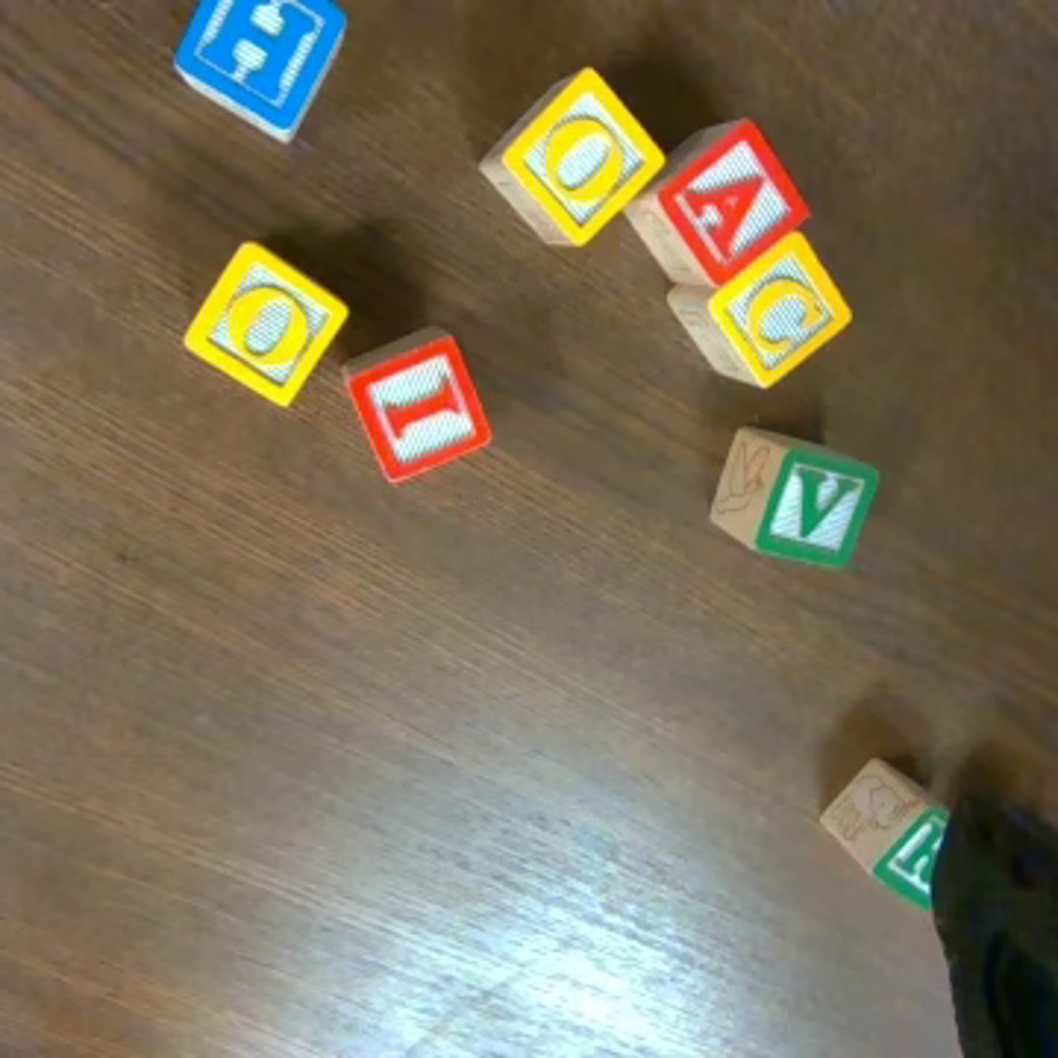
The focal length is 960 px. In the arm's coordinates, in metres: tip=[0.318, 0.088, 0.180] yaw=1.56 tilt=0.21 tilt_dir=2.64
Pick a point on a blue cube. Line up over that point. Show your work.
Blue cube: at (260, 48)
Where the gripper would land: (339, 471)
Error right in the picture ≈ -0.019 m
Error up in the picture ≈ 0.107 m
Picture right, in the arm's axes = (cos(yaw), sin(yaw)) = (cos(1.56), sin(1.56)) = (0.011, 1.000)
Picture up, in the arm's axes = (-sin(yaw), cos(yaw)) = (-1.000, 0.011)
Move = error right × picture right + error up × picture up = -0.019 × (0.011, 1.000) + 0.107 × (-1.000, 0.011) = (-0.107, -0.018) m
New position = tip + move = (0.318, 0.088) + (-0.107, -0.018) = (0.211, 0.070) m
Distance to move = √((-0.107)² + (-0.018)²) = 0.109 m
Lined up already (within 0.02 m)? 0.109 ≥ 0.02, so no
